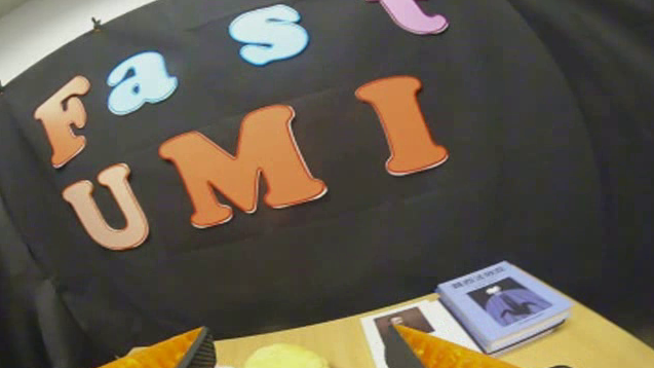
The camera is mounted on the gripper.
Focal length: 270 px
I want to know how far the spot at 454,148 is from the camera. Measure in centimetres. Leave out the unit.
66.7
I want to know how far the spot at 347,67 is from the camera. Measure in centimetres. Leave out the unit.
62.7
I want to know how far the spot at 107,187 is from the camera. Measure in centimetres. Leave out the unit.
55.8
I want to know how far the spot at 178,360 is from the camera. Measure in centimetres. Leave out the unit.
8.8
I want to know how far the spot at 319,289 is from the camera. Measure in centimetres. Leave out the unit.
64.8
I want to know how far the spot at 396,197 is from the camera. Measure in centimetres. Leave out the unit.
65.6
